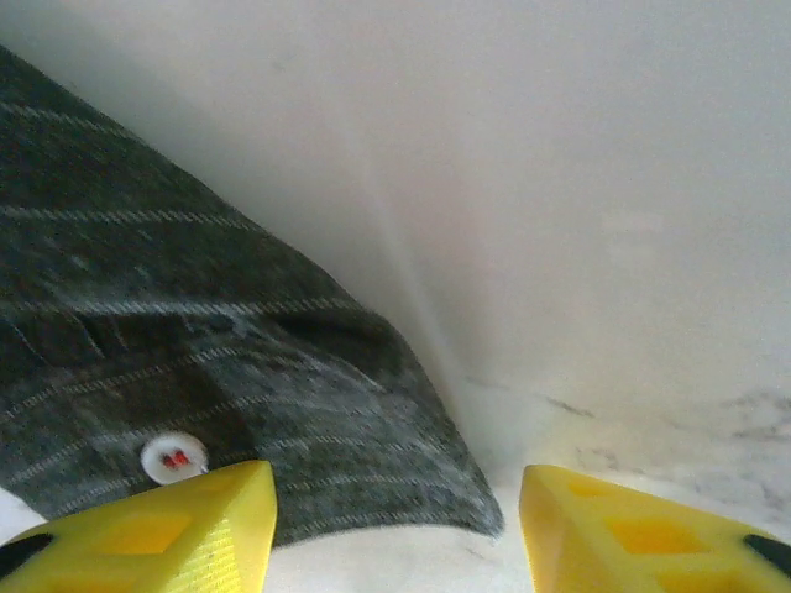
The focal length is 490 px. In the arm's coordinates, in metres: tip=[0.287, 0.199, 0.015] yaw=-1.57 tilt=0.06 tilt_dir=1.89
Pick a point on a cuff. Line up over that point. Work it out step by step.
Cuff: pixel (271, 371)
Where the gripper would land: (398, 487)
Gap right in the picture ~ -0.020 m
Gap up in the picture ~ 0.029 m
Picture right, in the arm's axes = (cos(yaw), sin(yaw)) = (cos(-1.57), sin(-1.57)) = (0.001, -1.000)
Picture up, in the arm's axes = (-sin(yaw), cos(yaw)) = (1.000, 0.001)
Move = gap right * picture right + gap up * picture up = -0.020 * (0.001, -1.000) + 0.029 * (1.000, 0.001) = (0.029, 0.020) m
Target = tip + move = (0.287, 0.199) + (0.029, 0.020) = (0.316, 0.219) m
Length of the move = sqrt(0.029**2 + 0.020**2) = 0.035 m
Lined up to begin with (within 0.02 m)? 0.035 >= 0.02, so no
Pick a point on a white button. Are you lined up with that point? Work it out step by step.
White button: pixel (173, 457)
Where the gripper would land: (398, 487)
Gap right in the picture ~ -0.038 m
Gap up in the picture ~ 0.012 m
Picture right, in the arm's axes = (cos(yaw), sin(yaw)) = (cos(-1.57), sin(-1.57)) = (0.001, -1.000)
Picture up, in the arm's axes = (-sin(yaw), cos(yaw)) = (1.000, 0.001)
Move = gap right * picture right + gap up * picture up = -0.038 * (0.001, -1.000) + 0.012 * (1.000, 0.001) = (0.012, 0.038) m
Target = tip + move = (0.287, 0.199) + (0.012, 0.038) = (0.299, 0.237) m
Length of the move = sqrt(0.012**2 + 0.038**2) = 0.040 m
Lined up (within 0.02 m)? 0.040 >= 0.02, so no
